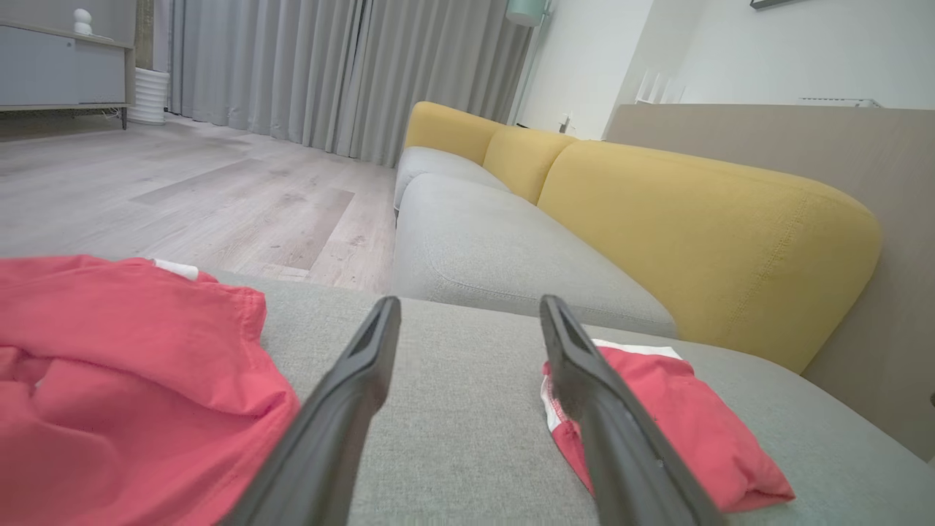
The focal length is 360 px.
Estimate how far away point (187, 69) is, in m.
2.792
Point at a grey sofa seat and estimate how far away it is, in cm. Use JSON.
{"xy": [488, 254], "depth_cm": 69.7}
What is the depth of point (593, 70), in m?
1.999
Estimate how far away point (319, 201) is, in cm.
187.2
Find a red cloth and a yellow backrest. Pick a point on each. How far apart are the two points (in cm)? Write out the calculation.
Red cloth: pixel (150, 402), depth ≈ 16.5 cm
Yellow backrest: pixel (745, 242), depth ≈ 69.2 cm
Offset in the image plane ≈ 71.3 cm
Depth offset = 69.2 - 16.5 = 52.7 cm
Distance = sqrt(offset in the image plane^2 + depth offset^2) = sqrt(71.3^2 + 52.7^2) = 88.7 cm
